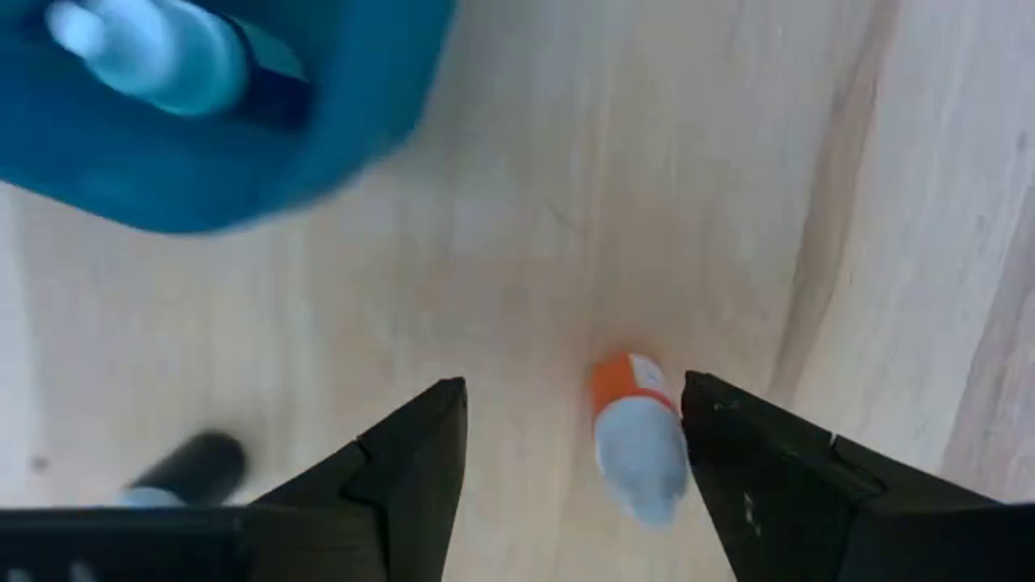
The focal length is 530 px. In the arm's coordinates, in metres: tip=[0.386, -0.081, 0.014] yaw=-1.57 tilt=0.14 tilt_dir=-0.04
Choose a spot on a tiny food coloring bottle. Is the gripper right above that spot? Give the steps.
Tiny food coloring bottle: pixel (634, 450)
Where the gripper would land: (561, 353)
Offset right in the picture ≈ 0.010 m
Offset up in the picture ≈ -0.007 m
Picture right, in the arm's axes = (cos(yaw), sin(yaw)) = (cos(-1.57), sin(-1.57)) = (0.001, -1.000)
Picture up, in the arm's axes = (-sin(yaw), cos(yaw)) = (1.000, 0.001)
Move = offset right × picture right + offset up × picture up = 0.010 × (0.001, -1.000) + (-0.007) × (1.000, 0.001) = (-0.007, -0.010) m
New position = tip + move = (0.386, -0.081) + (-0.007, -0.010) = (0.379, -0.091) m
Distance to move = √((-0.007)² + (-0.010)²) = 0.012 m
Lined up (within 0.02 m)? 0.012 < 0.02, so yes
